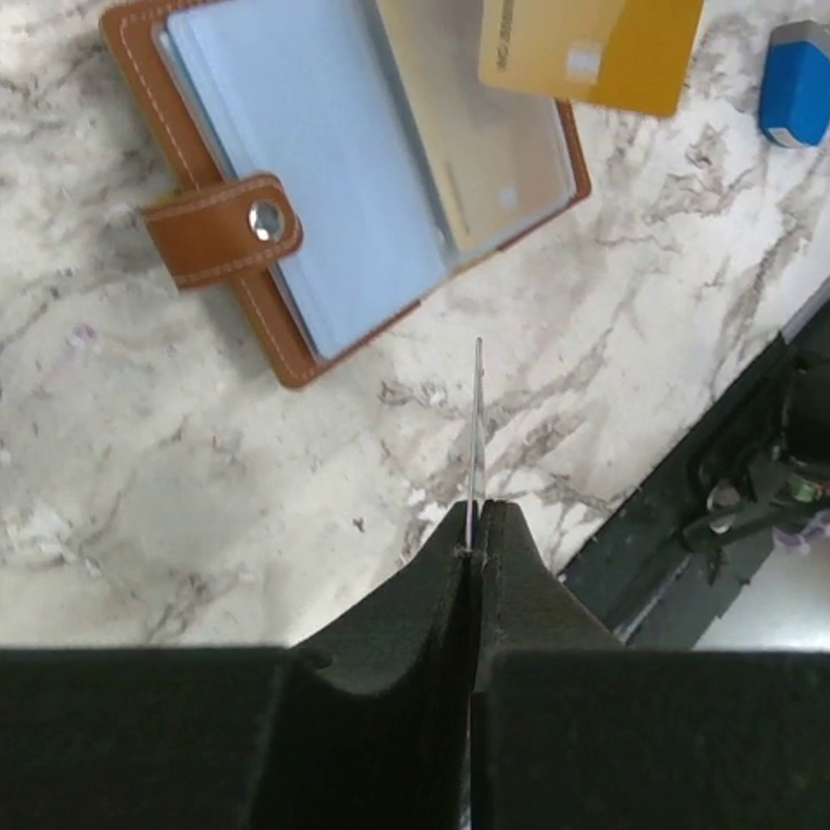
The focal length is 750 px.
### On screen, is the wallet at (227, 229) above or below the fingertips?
Above.

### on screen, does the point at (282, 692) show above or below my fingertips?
Below.

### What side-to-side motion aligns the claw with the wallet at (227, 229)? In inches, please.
2.4in to the left.

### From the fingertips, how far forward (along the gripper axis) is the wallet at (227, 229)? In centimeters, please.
7.0cm.

